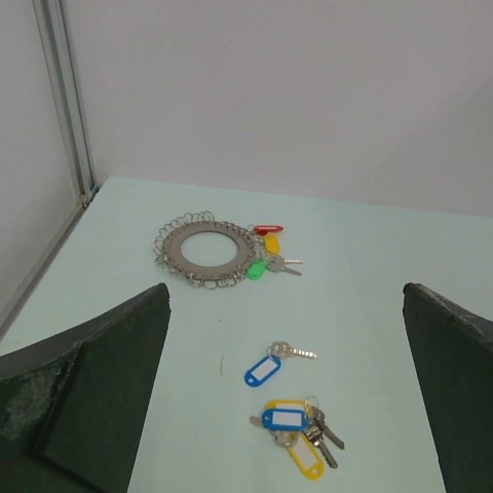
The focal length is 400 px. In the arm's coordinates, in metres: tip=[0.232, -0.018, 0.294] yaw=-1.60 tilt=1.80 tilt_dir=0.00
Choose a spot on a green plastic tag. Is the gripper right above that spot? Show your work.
Green plastic tag: pixel (257, 269)
Where the gripper would land: below the picture
Offset right in the picture: about -0.013 m
Offset up in the picture: about 0.341 m
Picture right, in the arm's axes = (cos(yaw), sin(yaw)) = (cos(-1.60), sin(-1.60)) = (-0.029, -1.000)
Picture up, in the arm's axes = (-sin(yaw), cos(yaw)) = (1.000, -0.029)
Move = offset right * picture right + offset up * picture up = -0.013 * (-0.029, -1.000) + 0.341 * (1.000, -0.029) = (0.341, 0.003) m
Target = tip + move = (0.232, -0.018) + (0.341, 0.003) = (0.573, -0.015) m
Distance to move = sqrt(0.341^2 + 0.003^2) = 0.341 m
Lined up (within 0.02 m)? 0.341 >= 0.02, so no
